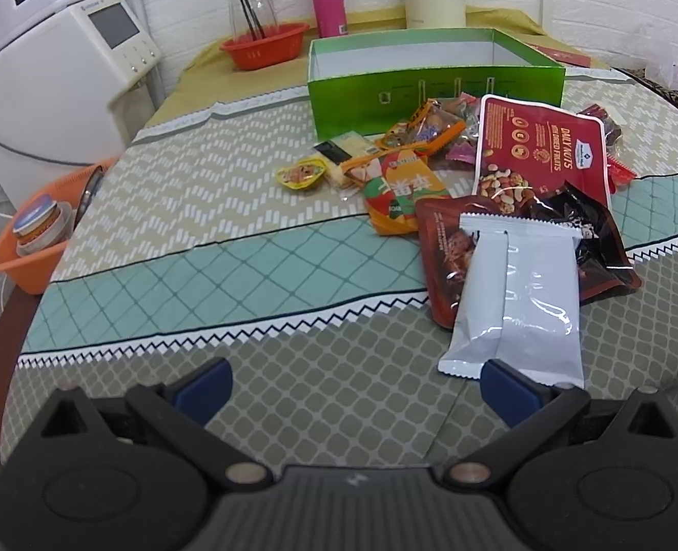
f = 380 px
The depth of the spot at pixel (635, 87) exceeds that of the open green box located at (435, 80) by 4 inches.
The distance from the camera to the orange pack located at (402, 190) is 11 inches.
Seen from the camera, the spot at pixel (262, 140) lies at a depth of 16 inches.
